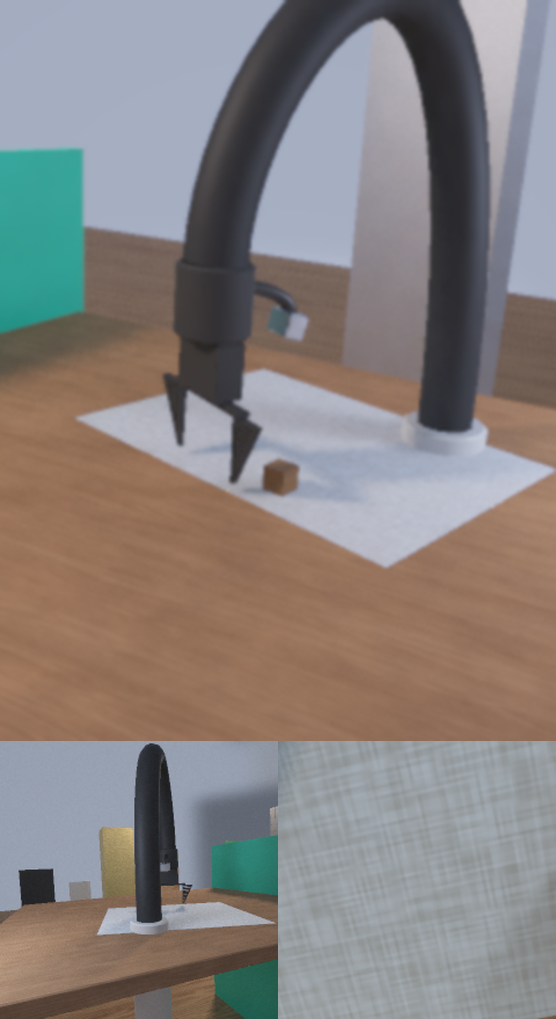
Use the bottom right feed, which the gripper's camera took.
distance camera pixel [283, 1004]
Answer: Approx. 14.3 centimetres.
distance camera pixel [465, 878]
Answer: Approx. 13.2 centimetres.
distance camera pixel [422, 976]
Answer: Approx. 14.0 centimetres.
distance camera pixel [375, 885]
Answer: Approx. 13.3 centimetres.
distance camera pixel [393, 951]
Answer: Approx. 13.8 centimetres.
